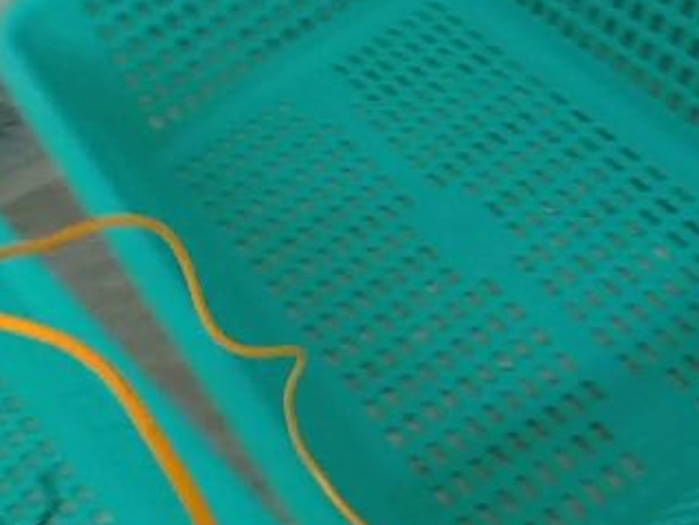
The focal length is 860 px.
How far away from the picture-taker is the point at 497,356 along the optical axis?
1.185 feet

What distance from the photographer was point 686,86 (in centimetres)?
38.6

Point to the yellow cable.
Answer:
(75, 350)

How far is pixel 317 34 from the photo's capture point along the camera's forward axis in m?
0.46

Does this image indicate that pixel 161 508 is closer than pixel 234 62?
Yes

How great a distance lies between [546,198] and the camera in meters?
0.40

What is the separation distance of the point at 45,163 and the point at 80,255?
7.6 centimetres

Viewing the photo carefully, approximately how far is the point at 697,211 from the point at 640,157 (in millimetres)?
36

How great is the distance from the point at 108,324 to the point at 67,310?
127 millimetres

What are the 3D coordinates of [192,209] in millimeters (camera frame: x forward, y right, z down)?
(424, -79, -26)

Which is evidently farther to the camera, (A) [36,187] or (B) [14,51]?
(A) [36,187]

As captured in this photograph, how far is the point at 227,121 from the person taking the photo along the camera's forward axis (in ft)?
1.48

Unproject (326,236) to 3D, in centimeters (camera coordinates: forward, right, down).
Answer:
(40.4, -1.2, -1.2)

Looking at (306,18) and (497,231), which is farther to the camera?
(306,18)

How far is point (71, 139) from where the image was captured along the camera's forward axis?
1.052 ft

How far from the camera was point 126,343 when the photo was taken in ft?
1.30

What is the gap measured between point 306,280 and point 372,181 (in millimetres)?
60

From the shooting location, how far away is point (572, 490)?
0.33 metres
